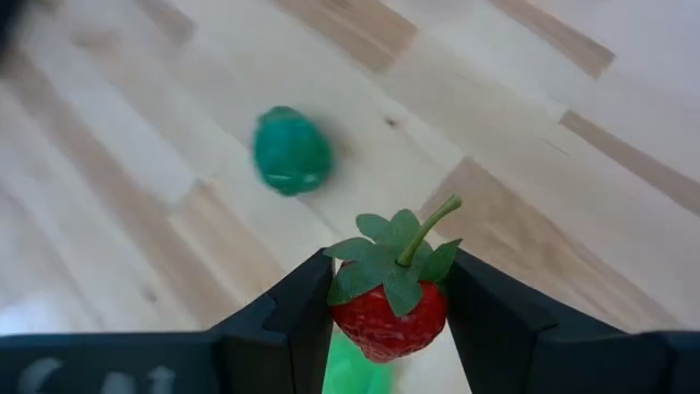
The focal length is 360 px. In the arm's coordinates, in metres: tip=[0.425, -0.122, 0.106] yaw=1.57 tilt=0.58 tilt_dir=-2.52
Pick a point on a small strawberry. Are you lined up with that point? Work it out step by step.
Small strawberry: at (387, 301)
Where the gripper would land: (386, 262)
Error right in the picture: about 0.007 m
Error up in the picture: about -0.008 m
Picture right, in the arm's axes = (cos(yaw), sin(yaw)) = (cos(1.57), sin(1.57)) = (0.001, 1.000)
Picture up, in the arm's axes = (-sin(yaw), cos(yaw)) = (-1.000, 0.001)
Move = error right * picture right + error up * picture up = 0.007 * (0.001, 1.000) + (-0.008) * (-1.000, 0.001) = (0.008, 0.007) m
Target = tip + move = (0.425, -0.122) + (0.008, 0.007) = (0.433, -0.115) m
Length of the move = sqrt(0.008^2 + 0.007^2) = 0.011 m
Lined up (within 0.02 m)? 0.011 < 0.02, so yes
